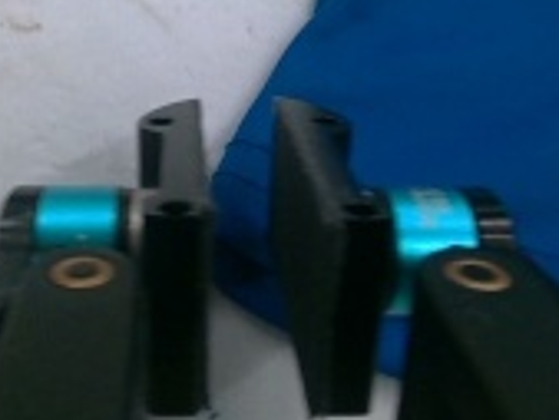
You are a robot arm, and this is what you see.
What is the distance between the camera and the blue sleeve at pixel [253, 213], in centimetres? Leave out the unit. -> 10.5
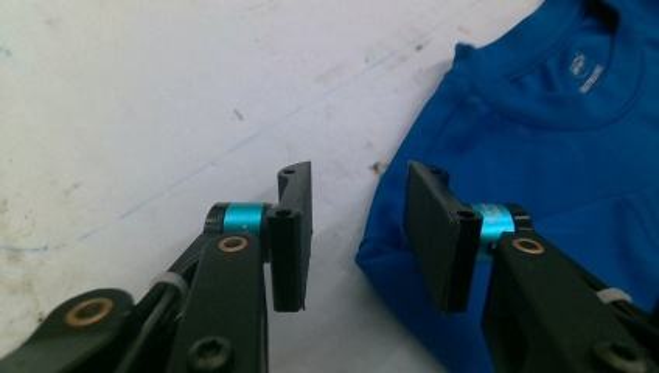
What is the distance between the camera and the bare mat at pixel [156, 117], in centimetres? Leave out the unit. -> 12.7
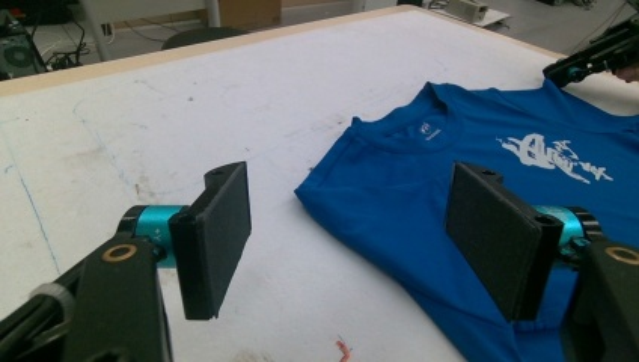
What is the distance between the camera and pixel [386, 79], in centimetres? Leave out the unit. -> 39.9
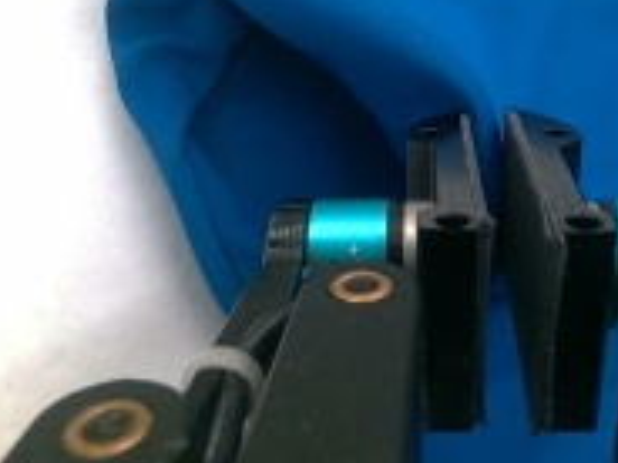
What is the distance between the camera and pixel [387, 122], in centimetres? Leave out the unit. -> 13.1
